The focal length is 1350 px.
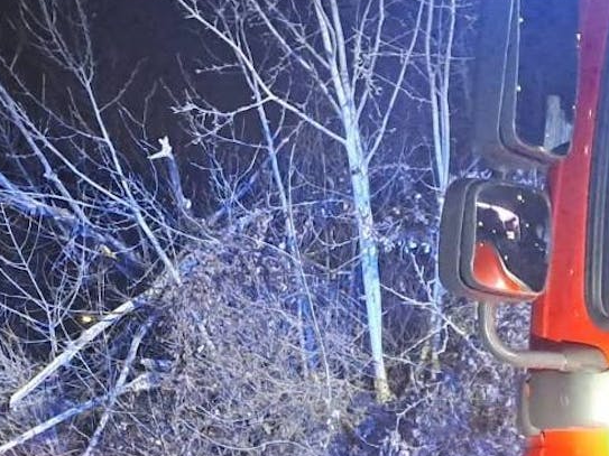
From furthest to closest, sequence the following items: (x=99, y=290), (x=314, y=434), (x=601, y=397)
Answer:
(x=99, y=290) > (x=314, y=434) > (x=601, y=397)

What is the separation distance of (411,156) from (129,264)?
2605 millimetres

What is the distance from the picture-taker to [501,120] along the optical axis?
2872mm

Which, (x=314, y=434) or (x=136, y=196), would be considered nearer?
(x=314, y=434)

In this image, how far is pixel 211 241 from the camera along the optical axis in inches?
407

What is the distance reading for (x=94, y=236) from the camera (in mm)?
11163

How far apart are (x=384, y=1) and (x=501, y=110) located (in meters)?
7.16

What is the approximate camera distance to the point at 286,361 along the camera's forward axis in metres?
9.84

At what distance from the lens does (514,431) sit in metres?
8.57

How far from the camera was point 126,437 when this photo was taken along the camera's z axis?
10836mm

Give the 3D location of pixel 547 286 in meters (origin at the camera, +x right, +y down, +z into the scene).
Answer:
(0.54, 0.13, 3.01)

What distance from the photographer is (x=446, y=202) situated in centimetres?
295

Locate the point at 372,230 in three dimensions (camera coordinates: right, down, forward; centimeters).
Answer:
(49, 2, 979)

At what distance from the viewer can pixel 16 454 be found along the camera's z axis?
11348mm

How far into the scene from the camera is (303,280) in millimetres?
10001

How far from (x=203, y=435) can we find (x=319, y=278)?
1.45m

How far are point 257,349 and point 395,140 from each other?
6.49 ft

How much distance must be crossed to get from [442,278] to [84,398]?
29.0 feet

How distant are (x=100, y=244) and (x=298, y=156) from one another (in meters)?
1.80

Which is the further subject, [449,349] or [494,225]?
[449,349]

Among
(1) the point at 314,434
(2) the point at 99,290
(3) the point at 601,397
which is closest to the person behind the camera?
(3) the point at 601,397

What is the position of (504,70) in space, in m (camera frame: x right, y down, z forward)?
(0.42, -0.34, 2.89)

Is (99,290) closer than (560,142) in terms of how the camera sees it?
No
